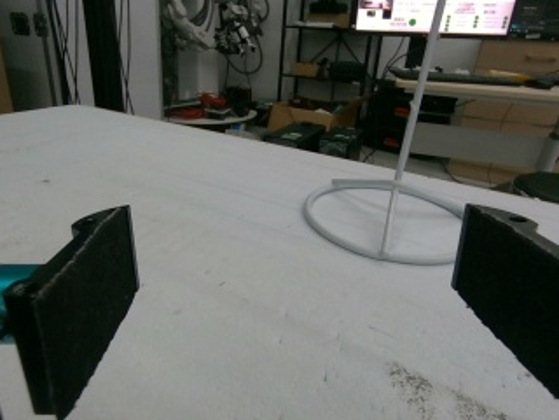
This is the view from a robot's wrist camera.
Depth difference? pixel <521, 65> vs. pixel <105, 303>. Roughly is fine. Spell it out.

eighty inches

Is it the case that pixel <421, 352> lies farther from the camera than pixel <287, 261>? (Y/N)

N

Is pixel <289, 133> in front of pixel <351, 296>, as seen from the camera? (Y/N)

N

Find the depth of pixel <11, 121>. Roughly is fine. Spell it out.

twenty inches

